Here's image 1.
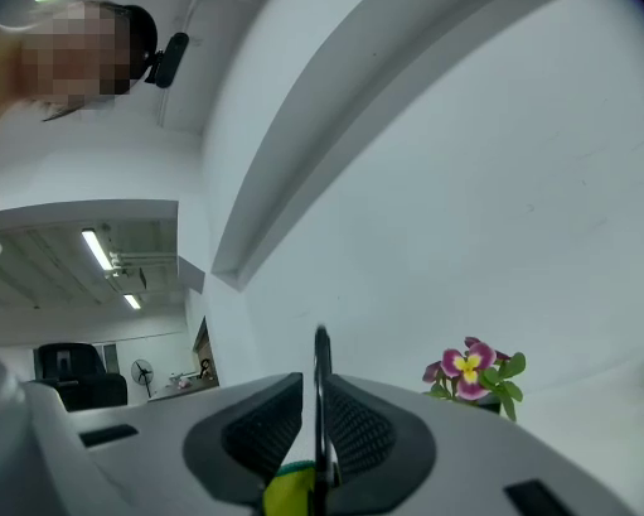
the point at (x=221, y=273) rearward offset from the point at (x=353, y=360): 24.5 inches
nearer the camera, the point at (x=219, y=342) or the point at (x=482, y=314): the point at (x=482, y=314)
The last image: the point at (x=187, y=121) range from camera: 59.0 inches
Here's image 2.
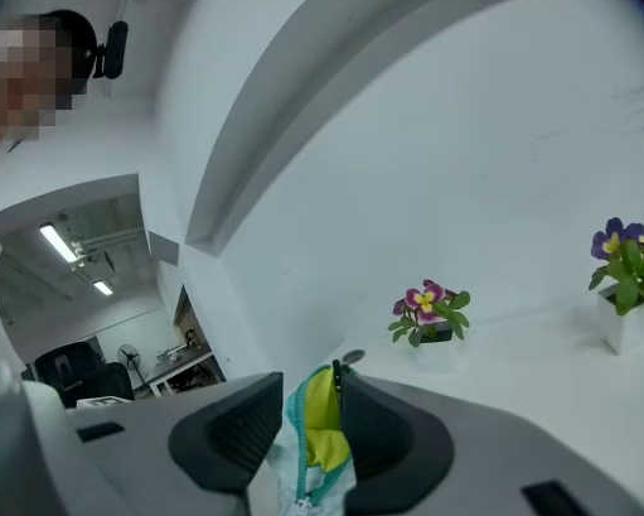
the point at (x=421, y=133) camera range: 12.9 inches
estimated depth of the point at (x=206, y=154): 21.6 inches
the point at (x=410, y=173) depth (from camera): 14.3 inches
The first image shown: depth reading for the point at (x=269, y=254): 30.8 inches
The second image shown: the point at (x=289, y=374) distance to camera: 34.3 inches
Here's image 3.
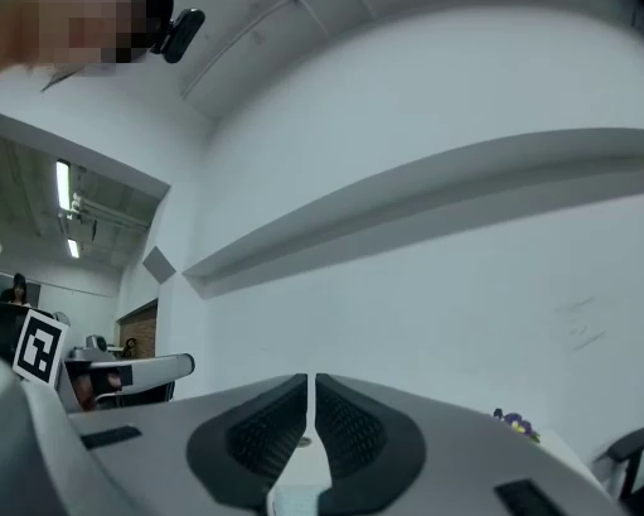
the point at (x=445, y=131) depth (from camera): 16.5 inches
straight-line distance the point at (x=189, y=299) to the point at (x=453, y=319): 50.7 inches
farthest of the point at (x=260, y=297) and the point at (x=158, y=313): the point at (x=158, y=313)
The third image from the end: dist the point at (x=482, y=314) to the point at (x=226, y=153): 41.0 inches
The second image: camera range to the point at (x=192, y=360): 61.8 inches
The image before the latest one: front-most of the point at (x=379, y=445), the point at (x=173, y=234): the point at (x=379, y=445)
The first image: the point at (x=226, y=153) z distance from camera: 30.3 inches
